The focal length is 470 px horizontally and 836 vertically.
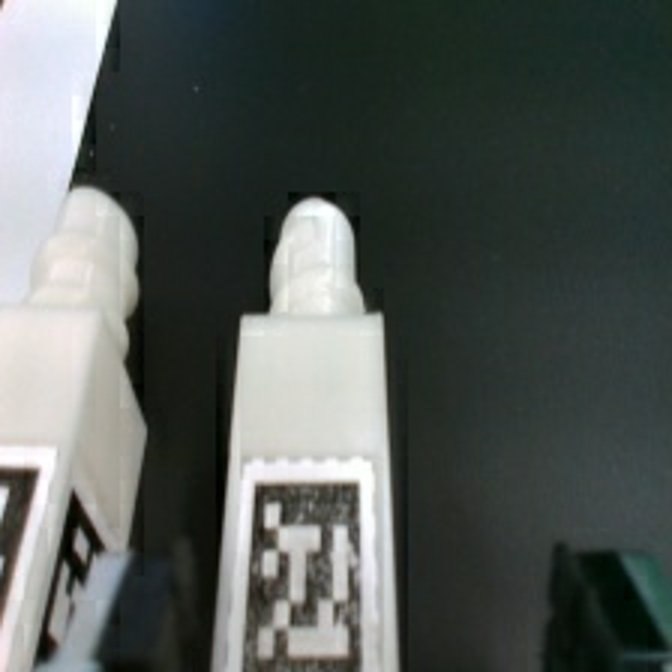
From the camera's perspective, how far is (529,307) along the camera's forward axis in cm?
13.6

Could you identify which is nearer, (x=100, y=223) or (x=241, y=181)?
(x=100, y=223)

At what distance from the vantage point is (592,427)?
12.4 cm

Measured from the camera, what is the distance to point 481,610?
0.108 metres

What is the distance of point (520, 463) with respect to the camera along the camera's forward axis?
0.120 meters

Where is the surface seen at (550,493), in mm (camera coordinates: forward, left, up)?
(117, -52, -23)

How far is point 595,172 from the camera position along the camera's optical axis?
0.155 meters

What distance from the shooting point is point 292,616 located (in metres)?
0.076

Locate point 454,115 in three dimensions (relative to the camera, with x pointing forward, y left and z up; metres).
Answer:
(0.164, -0.039, 0.042)

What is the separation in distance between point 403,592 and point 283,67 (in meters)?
0.114

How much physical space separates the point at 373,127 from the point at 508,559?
90mm

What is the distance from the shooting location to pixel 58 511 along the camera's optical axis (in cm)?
8.5

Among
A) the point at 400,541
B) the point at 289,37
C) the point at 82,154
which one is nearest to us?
the point at 400,541

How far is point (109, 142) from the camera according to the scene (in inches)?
6.22

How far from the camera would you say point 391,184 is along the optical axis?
0.153 metres

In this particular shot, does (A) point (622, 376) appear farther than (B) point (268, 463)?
Yes

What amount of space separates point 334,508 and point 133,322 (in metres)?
0.078

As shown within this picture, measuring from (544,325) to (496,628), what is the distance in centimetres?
5.3

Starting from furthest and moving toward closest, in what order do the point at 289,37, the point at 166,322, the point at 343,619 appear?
the point at 289,37 > the point at 166,322 > the point at 343,619

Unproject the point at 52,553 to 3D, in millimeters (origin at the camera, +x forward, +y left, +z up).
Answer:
(83, 50, -22)

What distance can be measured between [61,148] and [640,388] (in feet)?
0.589

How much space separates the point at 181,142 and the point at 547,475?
0.125m
